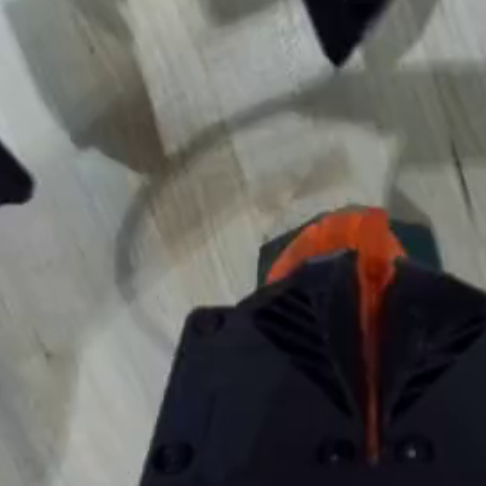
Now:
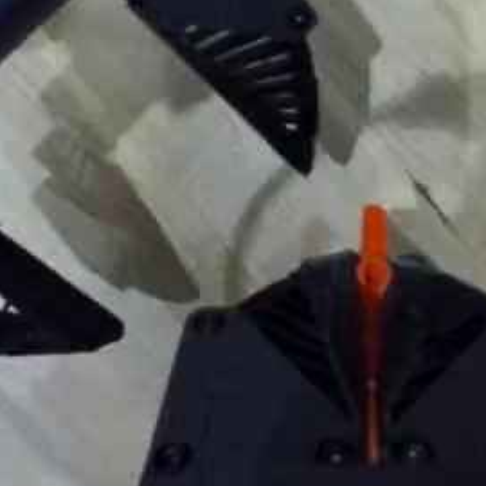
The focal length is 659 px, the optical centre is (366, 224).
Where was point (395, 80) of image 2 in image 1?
[478, 39]
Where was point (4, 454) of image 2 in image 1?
out of view
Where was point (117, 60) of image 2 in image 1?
out of view
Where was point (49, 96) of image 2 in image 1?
out of view
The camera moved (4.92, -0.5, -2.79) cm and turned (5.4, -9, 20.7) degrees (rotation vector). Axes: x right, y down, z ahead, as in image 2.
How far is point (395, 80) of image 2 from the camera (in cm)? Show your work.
In image 1: (478, 39)
Lens distortion: small
Corrected for the turn = (478, 39) rotated by (-5.4, 9, -20.7) degrees = (518, 52)
Disparity in x = 518 - 395 = 123 px
Pixels from centre = 518 - 366 = 152 px
Depth = (focal length * move right - pixels from centre * move ahead) / disparity = (659 * 4.92 - 152 * (-2.79)) / 123 = (3242.28 - (-424.08)) / 123 = 3666.36 / 123 = 29.8 cm
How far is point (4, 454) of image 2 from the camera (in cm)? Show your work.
In image 1: out of view, so can't triangulate
Depth by eye: about 35.6 cm
